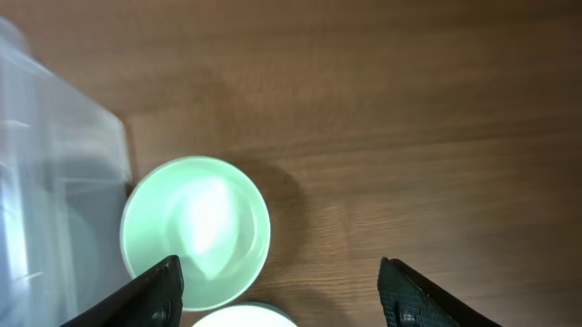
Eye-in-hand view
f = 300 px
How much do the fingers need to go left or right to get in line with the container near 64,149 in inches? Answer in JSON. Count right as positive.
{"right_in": -5.8}

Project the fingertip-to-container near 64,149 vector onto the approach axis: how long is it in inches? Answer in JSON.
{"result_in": 4.2}

